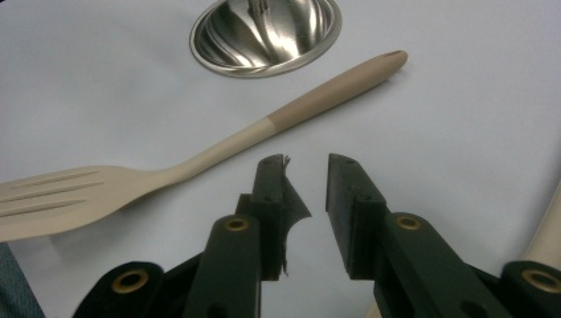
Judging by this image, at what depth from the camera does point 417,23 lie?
0.250 metres

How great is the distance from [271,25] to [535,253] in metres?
0.253

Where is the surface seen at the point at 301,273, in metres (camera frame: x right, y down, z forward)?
(0.011, 0.062, 0.156)

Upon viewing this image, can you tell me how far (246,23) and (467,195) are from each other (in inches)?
9.27

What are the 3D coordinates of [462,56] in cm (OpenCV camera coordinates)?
(14.2, -7.9, 22.2)

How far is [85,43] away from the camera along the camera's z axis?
30.1 cm

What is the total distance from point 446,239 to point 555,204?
5.6 centimetres

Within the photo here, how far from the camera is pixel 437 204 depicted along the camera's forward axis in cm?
16.4

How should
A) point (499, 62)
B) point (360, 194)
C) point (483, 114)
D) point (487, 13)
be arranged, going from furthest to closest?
point (487, 13) → point (499, 62) → point (483, 114) → point (360, 194)

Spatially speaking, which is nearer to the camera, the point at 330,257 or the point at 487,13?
the point at 330,257

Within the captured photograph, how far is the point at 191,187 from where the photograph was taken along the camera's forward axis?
19.6cm

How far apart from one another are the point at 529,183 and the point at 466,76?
0.090 m

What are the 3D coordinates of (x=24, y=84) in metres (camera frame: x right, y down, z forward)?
(-0.248, -0.072, 0.277)

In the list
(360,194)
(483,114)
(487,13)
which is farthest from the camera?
(487,13)

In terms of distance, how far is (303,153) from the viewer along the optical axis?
0.646 ft

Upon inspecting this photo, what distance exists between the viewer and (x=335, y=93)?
0.668 feet

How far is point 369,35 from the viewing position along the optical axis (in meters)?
0.251

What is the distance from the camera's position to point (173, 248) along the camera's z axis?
0.571ft

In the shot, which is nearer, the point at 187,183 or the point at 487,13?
the point at 187,183

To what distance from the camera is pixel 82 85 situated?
26.7cm

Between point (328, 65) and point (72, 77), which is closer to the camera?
point (328, 65)

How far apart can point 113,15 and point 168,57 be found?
11.5 centimetres

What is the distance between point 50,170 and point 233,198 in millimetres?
151
